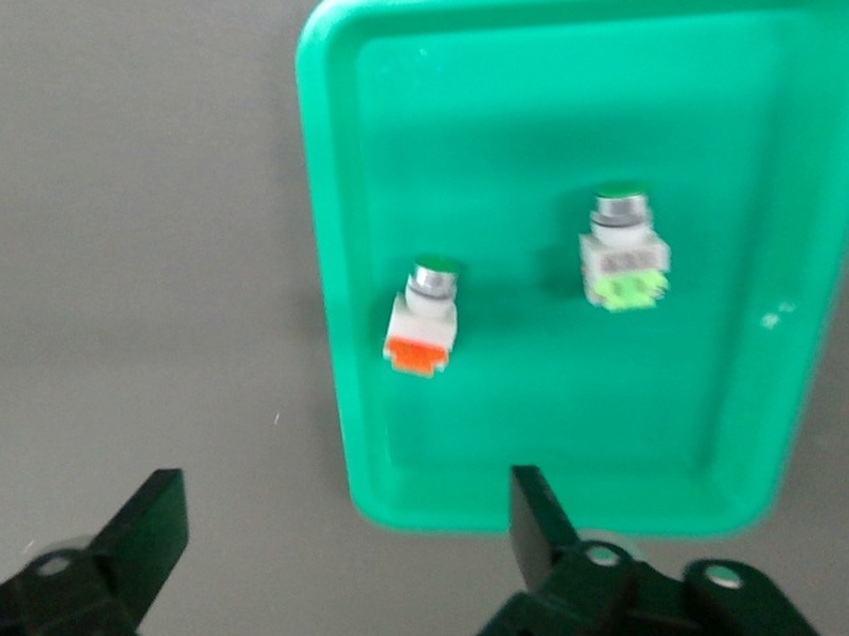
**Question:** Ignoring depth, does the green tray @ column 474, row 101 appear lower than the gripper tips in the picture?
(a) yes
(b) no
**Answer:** (b) no

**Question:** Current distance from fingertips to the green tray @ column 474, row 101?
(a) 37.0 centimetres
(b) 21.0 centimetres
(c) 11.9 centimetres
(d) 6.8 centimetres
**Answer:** (b) 21.0 centimetres

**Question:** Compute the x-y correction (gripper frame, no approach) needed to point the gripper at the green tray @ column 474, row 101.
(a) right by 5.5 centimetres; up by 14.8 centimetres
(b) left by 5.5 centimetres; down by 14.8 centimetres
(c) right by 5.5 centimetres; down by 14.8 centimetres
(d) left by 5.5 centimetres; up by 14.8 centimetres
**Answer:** (a) right by 5.5 centimetres; up by 14.8 centimetres

